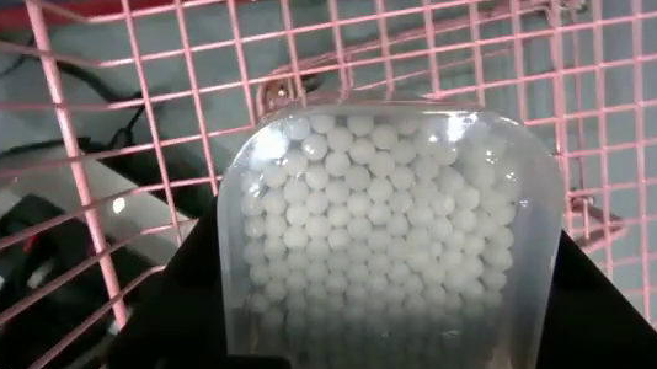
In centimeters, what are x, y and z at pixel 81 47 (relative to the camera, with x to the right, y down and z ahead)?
(-48.1, -26.7, 79.9)

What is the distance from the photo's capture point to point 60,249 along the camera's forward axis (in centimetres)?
66.7

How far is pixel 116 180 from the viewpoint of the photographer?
0.627 m

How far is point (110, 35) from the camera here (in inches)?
31.08

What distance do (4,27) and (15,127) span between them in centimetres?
19.5

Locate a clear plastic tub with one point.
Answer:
(393, 244)

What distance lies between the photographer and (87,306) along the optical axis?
694 mm

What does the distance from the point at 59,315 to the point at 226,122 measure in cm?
44.3

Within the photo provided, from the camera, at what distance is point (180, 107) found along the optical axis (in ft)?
2.643

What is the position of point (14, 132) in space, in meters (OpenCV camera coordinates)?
(-0.638, -0.106, 0.834)

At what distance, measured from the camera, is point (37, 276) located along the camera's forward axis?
26.91 inches

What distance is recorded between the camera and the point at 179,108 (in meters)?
0.806

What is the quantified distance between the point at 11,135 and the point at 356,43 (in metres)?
0.719

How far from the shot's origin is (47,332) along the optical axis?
702 millimetres

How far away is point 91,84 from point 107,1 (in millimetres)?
178
